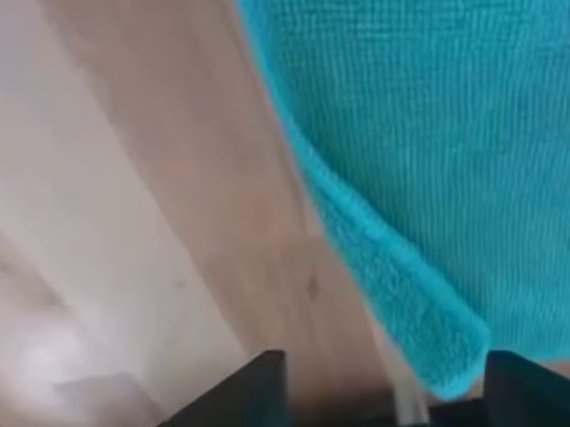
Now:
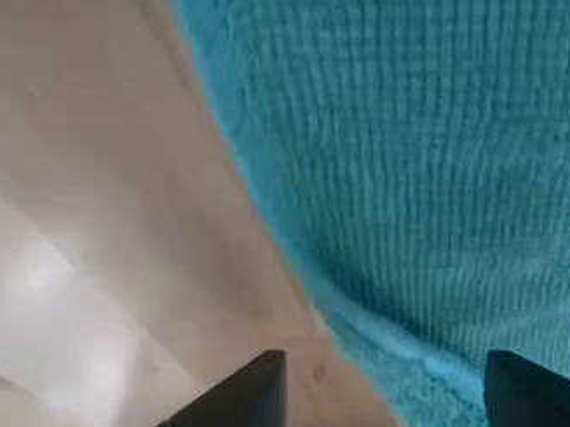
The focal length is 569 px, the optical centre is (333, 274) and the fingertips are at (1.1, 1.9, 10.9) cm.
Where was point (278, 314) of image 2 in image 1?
[279, 213]
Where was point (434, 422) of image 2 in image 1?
[405, 319]
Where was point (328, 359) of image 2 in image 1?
[321, 269]
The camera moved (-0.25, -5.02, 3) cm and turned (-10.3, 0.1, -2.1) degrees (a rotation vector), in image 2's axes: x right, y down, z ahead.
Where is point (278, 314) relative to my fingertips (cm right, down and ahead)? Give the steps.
Same point in image 1: (279, 213)
Lens distortion: small
Corrected for the turn = (279, 213) rotated by (10.3, -0.1, 2.1) degrees = (280, 104)
Parallax in y = 104 - 314 = -210 px
Pixels from centre = 104 - 274 = -170 px
Depth = (focal length * move down - pixels from centre * move ahead) / parallax = (569 * (-5.02) - (-170) * 3) / (-210) = (-2856.38 - (-510)) / (-210) = -2346.38 / (-210) = 11.2 cm
Right of the camera = (x - centre x) * depth / focal length = (278 - 333) * 11.2 / 569 = -1.1 cm
Down from the camera = (y - centre y) * depth / focal length = (314 - 274) * 11.2 / 569 = 0.8 cm
Offset = (right, down, depth) - fingertips = (-1.1, 0.8, 11.2) - (1.1, 1.9, 10.9) = (-2.2, -1.1, 0.3) cm
Is that point where the fingertips would close? maybe
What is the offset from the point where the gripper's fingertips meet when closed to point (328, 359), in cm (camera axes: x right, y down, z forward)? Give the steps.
Same point in image 1: (321, 269)
Lens distortion: small
Corrected for the turn = (321, 269) rotated by (10.3, -0.1, 2.1) degrees = (322, 165)
Parallax in y = 165 - 359 = -194 px
Pixels from centre = 165 - 274 = -109 px
Depth = (focal length * move down - pixels from centre * move ahead) / parallax = (569 * (-5.02) - (-109) * 3) / (-194) = (-2856.38 - (-327)) / (-194) = -2529.38 / (-194) = 13.0 cm
Right of the camera = (x - centre x) * depth / focal length = (328 - 333) * 13.0 / 569 = -0.1 cm
Down from the camera = (y - centre y) * depth / focal length = (359 - 274) * 13.0 / 569 = 1.9 cm
Offset = (right, down, depth) - fingertips = (-0.1, 1.9, 13.0) - (1.1, 1.9, 10.9) = (-1.2, 0.0, 2.1) cm
Is that point where the fingertips would close? no
